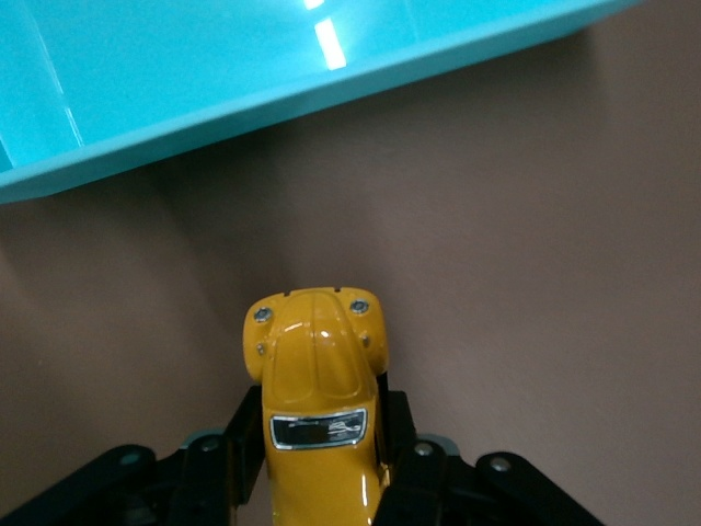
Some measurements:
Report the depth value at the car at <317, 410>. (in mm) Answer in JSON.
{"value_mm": 131}
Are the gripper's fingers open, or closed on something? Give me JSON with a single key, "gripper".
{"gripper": "closed on a toy car"}
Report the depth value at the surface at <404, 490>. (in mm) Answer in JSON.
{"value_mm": 92}
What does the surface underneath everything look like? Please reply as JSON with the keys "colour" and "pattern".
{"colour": "greyish brown", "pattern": "plain"}
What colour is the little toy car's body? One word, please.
Yellow
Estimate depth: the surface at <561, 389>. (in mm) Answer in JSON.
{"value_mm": 268}
